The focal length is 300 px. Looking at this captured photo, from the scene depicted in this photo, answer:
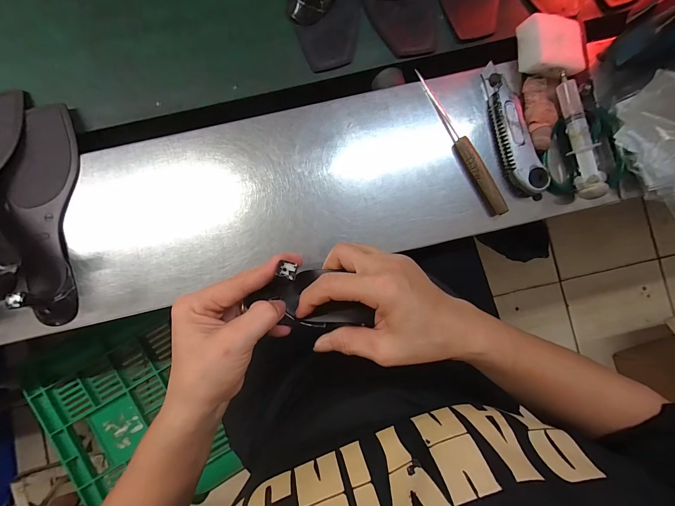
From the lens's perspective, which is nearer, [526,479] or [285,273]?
[526,479]

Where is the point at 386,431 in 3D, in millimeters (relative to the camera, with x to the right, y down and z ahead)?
(34, 124, 212)

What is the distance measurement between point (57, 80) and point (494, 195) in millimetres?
554

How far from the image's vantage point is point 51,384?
22.03 inches

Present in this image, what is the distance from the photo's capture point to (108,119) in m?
0.373

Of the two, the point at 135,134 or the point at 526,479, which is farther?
the point at 135,134

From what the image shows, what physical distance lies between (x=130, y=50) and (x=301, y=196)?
0.294m

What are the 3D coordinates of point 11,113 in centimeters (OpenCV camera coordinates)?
(-38.6, -16.6, 36.1)

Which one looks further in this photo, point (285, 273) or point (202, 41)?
point (202, 41)

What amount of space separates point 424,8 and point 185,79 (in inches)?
12.55

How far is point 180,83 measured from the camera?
15.25 inches

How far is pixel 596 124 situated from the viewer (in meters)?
0.365

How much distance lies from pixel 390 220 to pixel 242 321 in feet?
0.696

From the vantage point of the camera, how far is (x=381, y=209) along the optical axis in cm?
36.3

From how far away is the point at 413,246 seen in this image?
1.195 feet

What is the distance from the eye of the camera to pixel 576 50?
1.176 feet

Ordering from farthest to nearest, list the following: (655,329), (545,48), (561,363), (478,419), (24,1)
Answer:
(655,329) → (24,1) → (545,48) → (561,363) → (478,419)

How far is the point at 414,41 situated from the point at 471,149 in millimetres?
164

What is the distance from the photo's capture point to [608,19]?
1.304ft

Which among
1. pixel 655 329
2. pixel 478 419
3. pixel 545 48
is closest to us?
pixel 478 419

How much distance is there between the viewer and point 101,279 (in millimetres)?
350

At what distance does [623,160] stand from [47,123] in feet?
2.258

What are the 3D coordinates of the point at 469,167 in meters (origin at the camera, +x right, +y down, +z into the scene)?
(0.156, -0.100, 0.358)
